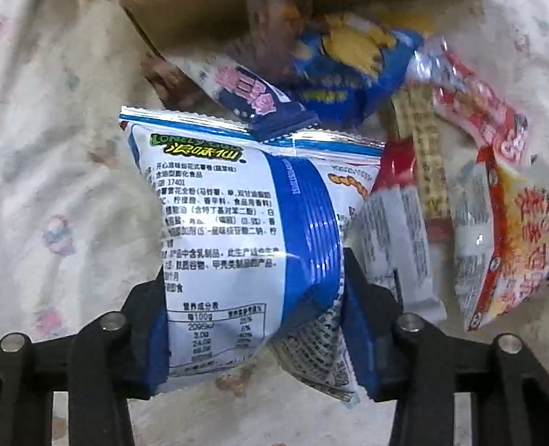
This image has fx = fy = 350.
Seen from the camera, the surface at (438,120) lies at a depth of 0.202m.
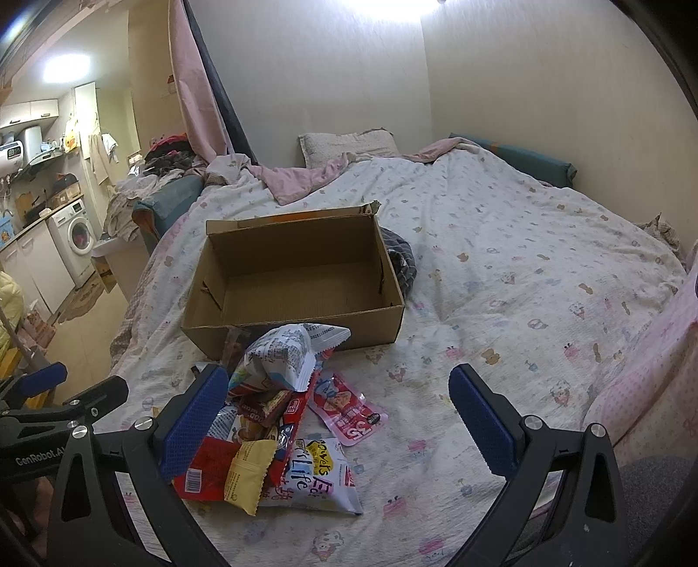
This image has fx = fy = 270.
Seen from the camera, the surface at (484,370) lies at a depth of 0.284m.
